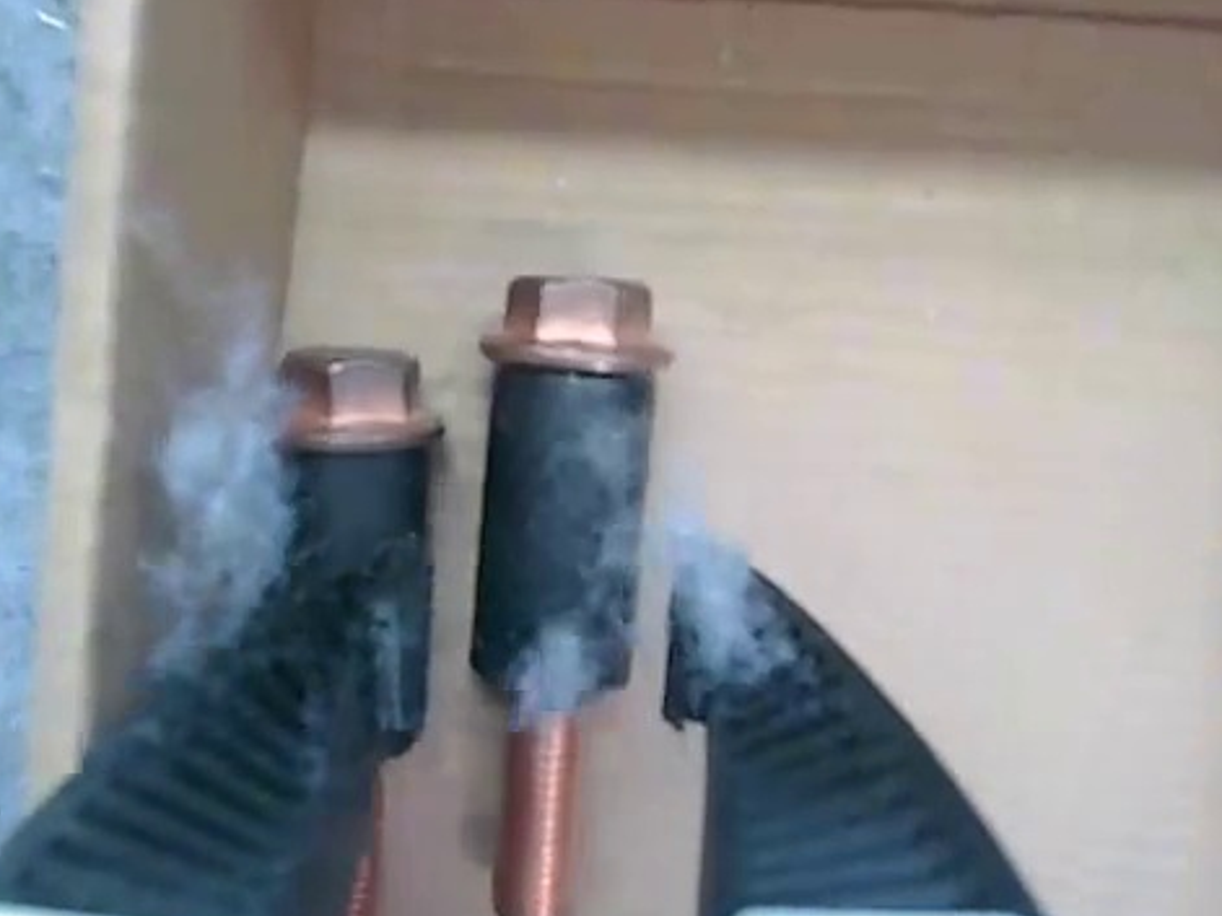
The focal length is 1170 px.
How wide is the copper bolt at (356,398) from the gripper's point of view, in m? 0.013 metres.
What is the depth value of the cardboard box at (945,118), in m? 0.138 metres.
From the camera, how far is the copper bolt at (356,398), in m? 0.123 metres.
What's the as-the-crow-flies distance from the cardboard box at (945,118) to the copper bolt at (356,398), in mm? 76 millimetres.
